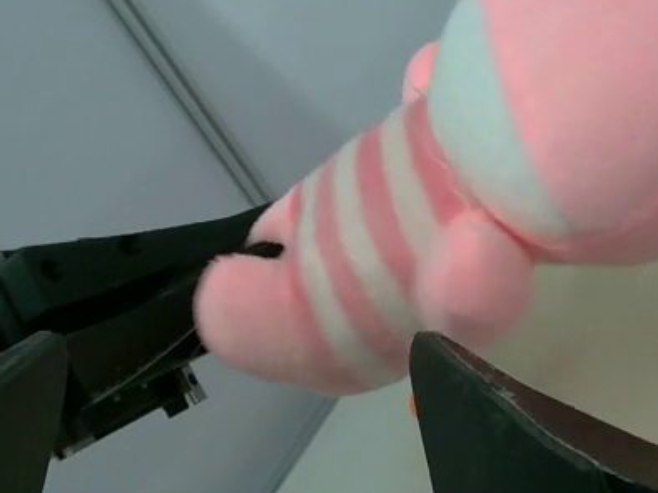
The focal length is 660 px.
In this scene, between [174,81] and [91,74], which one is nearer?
[91,74]

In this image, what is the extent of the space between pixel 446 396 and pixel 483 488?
0.02 meters

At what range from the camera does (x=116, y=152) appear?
2.730 ft

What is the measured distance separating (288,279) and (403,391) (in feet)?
2.54

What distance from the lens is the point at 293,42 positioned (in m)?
0.73

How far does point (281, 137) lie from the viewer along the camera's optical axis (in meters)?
0.86

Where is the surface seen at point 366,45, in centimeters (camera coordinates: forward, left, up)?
(68.2, -3.7, 20.6)

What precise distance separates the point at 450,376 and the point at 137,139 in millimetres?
797

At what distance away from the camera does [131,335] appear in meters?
0.20

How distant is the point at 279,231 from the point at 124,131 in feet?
2.21

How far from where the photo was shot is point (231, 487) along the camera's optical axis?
948mm

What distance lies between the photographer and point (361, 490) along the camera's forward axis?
839mm

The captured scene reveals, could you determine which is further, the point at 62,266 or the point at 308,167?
the point at 308,167

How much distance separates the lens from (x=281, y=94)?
80.5 centimetres

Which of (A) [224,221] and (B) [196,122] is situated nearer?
(A) [224,221]

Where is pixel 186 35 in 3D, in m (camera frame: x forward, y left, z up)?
(0.826, 0.184, 0.270)

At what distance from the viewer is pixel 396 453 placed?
0.86 m

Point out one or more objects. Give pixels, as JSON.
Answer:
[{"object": "toy", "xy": [521, 151]}]
